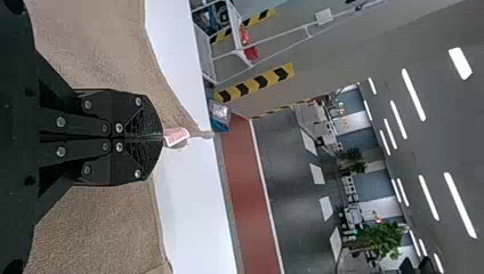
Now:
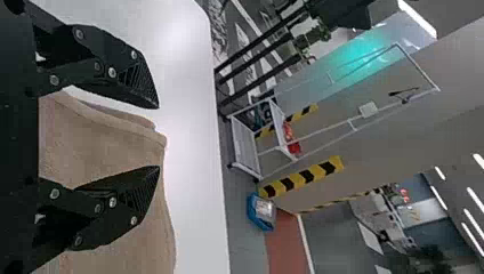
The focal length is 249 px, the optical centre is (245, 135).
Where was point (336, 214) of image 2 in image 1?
[282, 121]
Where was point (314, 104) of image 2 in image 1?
[272, 8]
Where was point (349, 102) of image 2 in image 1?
[307, 7]
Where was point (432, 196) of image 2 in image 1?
[362, 109]
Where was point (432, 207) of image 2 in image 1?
[361, 118]
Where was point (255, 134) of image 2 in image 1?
[210, 38]
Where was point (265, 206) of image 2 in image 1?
[221, 109]
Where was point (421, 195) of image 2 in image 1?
[355, 108]
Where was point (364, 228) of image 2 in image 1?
[305, 135]
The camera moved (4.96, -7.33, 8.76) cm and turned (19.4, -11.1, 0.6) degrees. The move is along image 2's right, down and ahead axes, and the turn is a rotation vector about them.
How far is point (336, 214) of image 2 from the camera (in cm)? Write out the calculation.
In image 1: (282, 121)
Lens distortion: small
Without the rotation = (282, 121) rotated by (-19.4, 11.1, -0.6) degrees = (337, 208)
Shift in y = 208 - 214 = -6 px, too small to triangulate
Depth ≈ 439.9 cm
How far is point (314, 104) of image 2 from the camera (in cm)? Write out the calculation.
In image 1: (272, 8)
Lens distortion: small
Without the rotation = (272, 8) rotated by (-19.4, 11.1, -0.6) degrees = (317, 99)
Shift in y = 99 - 104 = -5 px, too small to triangulate
Depth ≈ 237.5 cm
